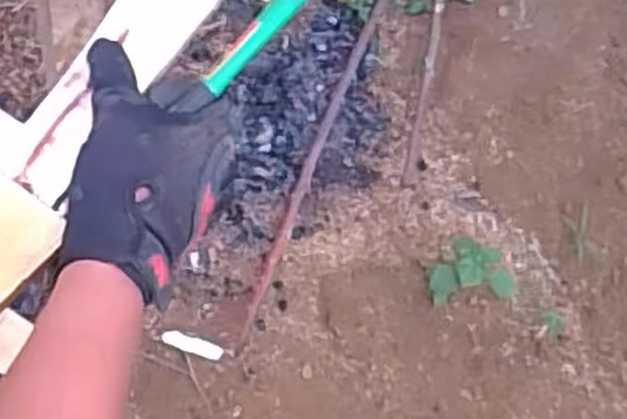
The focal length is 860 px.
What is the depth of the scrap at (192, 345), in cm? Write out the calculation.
Opposite edges: (160, 335), (223, 355)
Real size ~ 10.7 cm
Size in the image = sqrt((223 - 160)**2 + (355 - 335)**2) = 66 px
Depth = focal length * real size / size in the image = 860 * 10.7 / 66 = 139.4 cm
